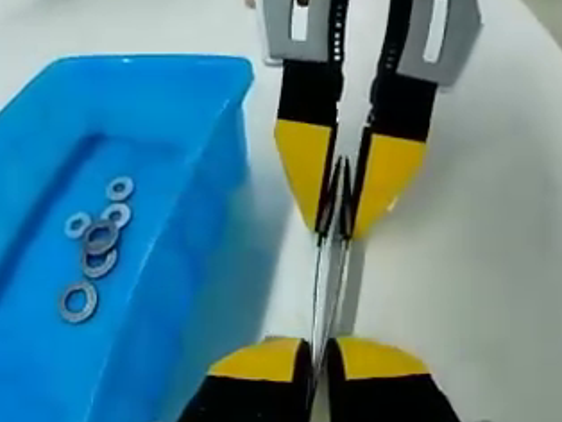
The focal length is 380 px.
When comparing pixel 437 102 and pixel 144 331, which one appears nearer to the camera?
pixel 144 331

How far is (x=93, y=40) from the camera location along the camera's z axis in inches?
12.28

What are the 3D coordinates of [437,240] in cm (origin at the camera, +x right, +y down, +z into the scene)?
(6.8, 1.4, 15.5)

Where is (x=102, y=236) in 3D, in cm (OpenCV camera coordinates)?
(-8.1, 1.3, 15.8)

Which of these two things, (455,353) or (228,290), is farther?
(228,290)

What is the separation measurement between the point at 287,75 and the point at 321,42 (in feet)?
0.056

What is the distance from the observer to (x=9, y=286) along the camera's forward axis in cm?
14.2

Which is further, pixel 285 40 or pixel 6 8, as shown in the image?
pixel 6 8

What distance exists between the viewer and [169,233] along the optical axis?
0.111 meters

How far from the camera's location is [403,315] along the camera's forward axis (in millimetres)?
135

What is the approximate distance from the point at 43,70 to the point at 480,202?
239mm

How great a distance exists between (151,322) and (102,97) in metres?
0.138

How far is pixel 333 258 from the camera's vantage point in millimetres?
153

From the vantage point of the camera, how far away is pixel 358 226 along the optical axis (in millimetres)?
146

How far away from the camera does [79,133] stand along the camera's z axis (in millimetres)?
200

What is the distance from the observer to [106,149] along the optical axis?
7.88 inches

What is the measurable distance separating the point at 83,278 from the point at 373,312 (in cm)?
12.0

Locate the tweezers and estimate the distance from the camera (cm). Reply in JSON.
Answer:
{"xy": [326, 283], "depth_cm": 14.6}
